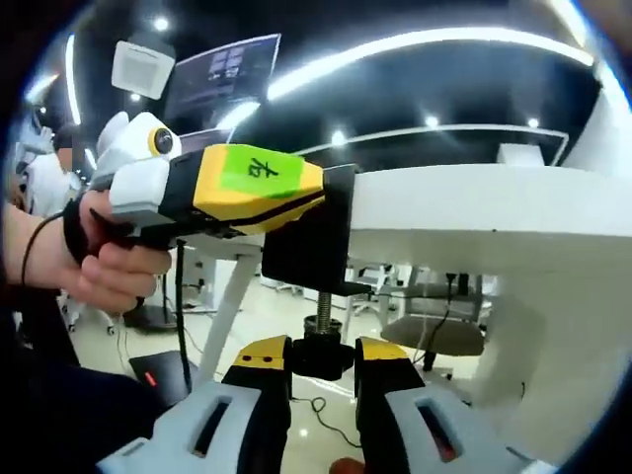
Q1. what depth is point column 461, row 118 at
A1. 225.8 centimeters.

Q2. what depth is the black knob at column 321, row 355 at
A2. 9.4 centimeters.

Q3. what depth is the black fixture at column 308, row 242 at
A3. 8.9 centimeters.

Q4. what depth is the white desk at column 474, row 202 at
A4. 5.5 centimeters.

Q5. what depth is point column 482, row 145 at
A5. 262.5 centimeters.

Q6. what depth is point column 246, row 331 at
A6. 162.5 centimeters.

